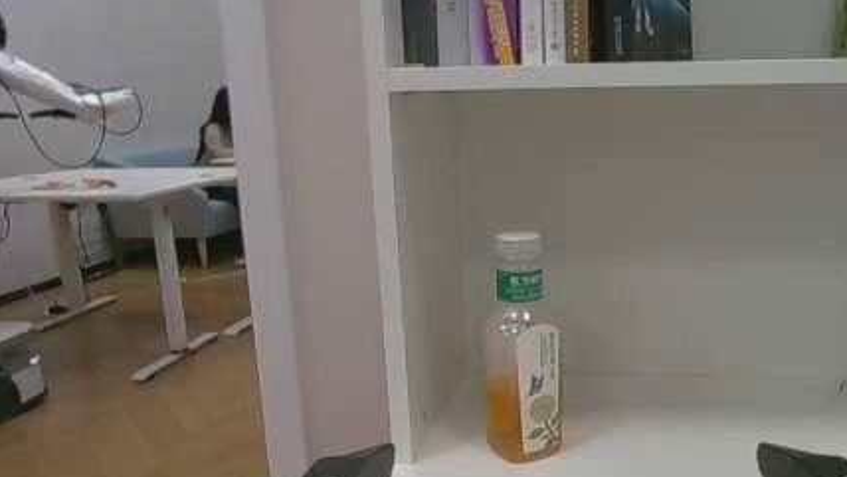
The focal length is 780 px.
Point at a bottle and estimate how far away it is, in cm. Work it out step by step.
Pixel: (523, 347)
Edge pixels: (519, 232), (525, 461)
Span in pixels = sqrt((525 - 519)**2 + (461 - 232)**2) = 229 px
True span ~ 20.7 cm
Distance = focal length * true span / span in pixels = 780 * 20.7 / 229 = 70.5 cm
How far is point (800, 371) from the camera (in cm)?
88.8
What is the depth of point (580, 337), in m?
0.908
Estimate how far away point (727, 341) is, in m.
0.890
